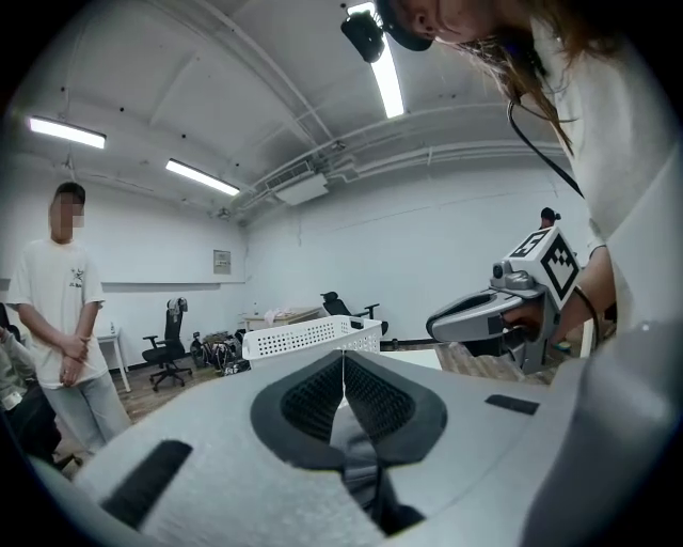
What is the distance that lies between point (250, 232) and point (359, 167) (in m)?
3.416

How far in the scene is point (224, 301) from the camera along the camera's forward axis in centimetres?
341.0

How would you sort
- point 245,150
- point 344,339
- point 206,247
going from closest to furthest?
point 344,339
point 245,150
point 206,247

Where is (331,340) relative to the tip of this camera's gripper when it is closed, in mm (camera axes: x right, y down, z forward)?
(-30, 99, 232)

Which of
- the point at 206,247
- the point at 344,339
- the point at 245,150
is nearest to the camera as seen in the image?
the point at 344,339

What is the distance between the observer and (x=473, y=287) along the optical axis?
6.953 ft

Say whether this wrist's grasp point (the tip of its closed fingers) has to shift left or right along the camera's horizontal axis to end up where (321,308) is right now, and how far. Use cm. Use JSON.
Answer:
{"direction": "left", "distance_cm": 39.2}

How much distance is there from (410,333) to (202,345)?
362.2 centimetres

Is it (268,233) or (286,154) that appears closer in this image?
(286,154)

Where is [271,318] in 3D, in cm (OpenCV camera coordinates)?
(-101.1, 67.9, 217.9)

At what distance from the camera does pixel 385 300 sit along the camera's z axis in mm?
2658

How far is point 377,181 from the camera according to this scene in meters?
2.791

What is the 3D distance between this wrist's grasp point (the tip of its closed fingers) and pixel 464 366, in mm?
2291

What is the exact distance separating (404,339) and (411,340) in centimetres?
11.0

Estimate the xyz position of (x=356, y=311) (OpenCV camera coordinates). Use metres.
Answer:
(0.280, 0.708, 2.836)

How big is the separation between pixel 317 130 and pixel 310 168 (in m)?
0.689

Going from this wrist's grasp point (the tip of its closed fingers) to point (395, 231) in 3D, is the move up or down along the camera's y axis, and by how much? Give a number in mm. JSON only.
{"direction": "up", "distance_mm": 754}

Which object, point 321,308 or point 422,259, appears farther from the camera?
point 321,308

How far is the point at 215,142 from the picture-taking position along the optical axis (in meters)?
1.779

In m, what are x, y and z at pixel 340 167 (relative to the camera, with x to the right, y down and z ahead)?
(-0.007, -1.755, 2.414)

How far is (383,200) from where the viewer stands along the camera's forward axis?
2738mm

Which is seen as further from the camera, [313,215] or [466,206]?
[313,215]

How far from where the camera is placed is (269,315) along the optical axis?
2217 mm

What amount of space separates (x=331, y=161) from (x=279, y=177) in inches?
37.61

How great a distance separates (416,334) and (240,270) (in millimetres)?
4398

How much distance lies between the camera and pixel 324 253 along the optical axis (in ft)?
10.301

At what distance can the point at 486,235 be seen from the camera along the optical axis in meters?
2.042
